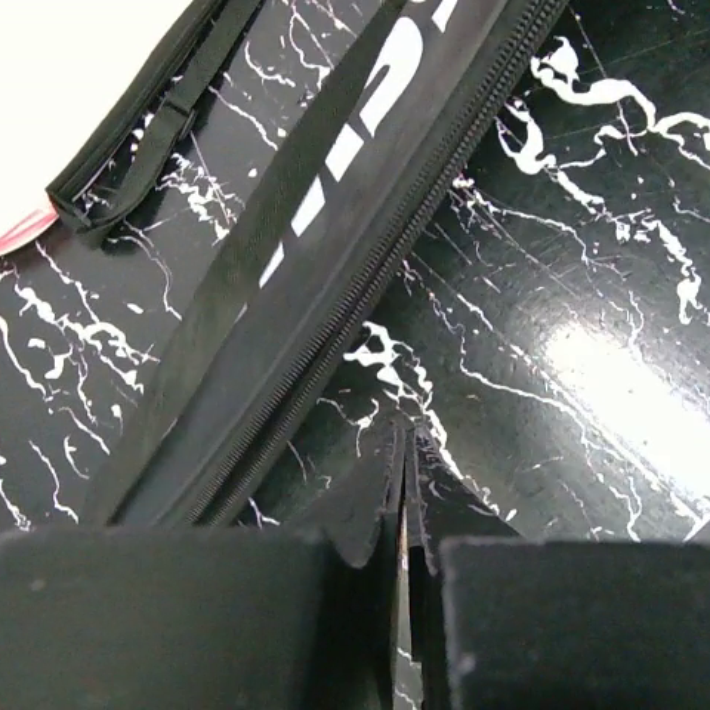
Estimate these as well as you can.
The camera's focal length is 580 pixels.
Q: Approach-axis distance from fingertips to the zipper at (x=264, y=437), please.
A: ~0.07 meters.
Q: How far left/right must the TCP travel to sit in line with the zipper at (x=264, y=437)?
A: Left by 0.07 meters.
